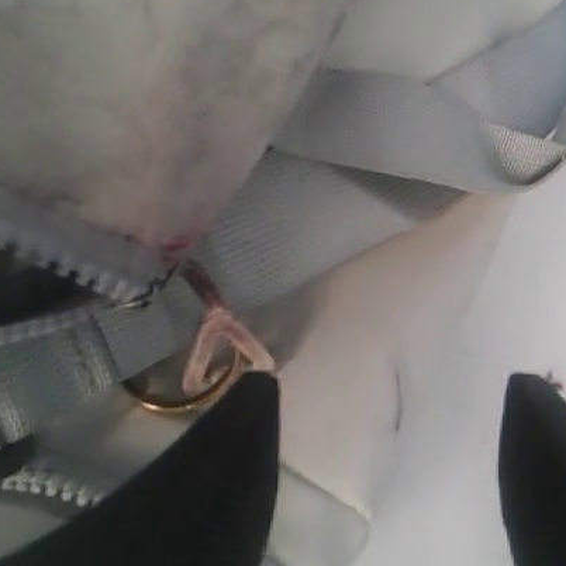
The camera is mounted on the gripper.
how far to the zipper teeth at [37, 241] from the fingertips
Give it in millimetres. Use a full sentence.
The zipper teeth at [37, 241] sits 68 millimetres from the gripper's fingertips.
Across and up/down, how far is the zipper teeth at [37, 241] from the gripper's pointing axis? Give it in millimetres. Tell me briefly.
Shift 61 millimetres left and 28 millimetres up.
